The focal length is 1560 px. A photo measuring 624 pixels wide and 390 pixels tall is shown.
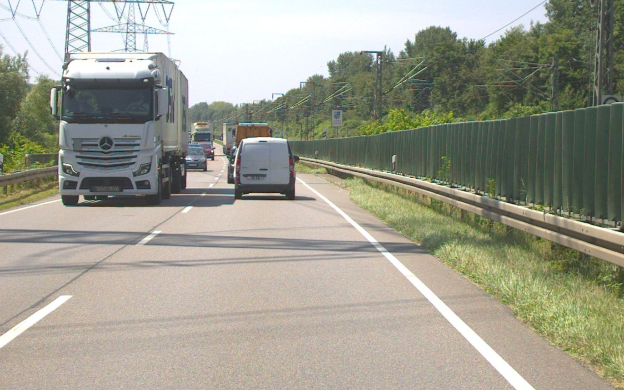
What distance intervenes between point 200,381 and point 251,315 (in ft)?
13.1

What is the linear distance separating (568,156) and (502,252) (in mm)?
1936

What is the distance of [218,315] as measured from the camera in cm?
1407

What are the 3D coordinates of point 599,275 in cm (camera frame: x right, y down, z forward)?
(307, 85, 1666)

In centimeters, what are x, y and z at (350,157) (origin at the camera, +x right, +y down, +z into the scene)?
(191, -180, 7670)

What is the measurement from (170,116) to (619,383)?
30559 millimetres

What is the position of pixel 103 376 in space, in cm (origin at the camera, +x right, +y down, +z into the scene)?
(-138, 120, 1035)

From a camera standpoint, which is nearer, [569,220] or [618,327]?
[618,327]

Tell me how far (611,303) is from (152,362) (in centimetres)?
492

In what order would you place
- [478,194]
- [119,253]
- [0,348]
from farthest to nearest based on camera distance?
[478,194] > [119,253] > [0,348]

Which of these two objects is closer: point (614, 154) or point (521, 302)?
point (521, 302)

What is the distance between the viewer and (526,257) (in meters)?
19.7

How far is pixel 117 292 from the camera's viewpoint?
52.8 feet

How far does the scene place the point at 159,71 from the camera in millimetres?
40194

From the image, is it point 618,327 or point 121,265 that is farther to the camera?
point 121,265

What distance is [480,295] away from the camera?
15.9 meters

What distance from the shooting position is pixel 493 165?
26.9m

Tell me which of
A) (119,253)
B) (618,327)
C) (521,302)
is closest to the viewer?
(618,327)

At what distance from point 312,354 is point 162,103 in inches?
1179

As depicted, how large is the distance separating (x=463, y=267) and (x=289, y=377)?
32.0 feet

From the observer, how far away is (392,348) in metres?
11.8

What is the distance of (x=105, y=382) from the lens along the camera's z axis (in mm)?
9994

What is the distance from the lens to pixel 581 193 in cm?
1842
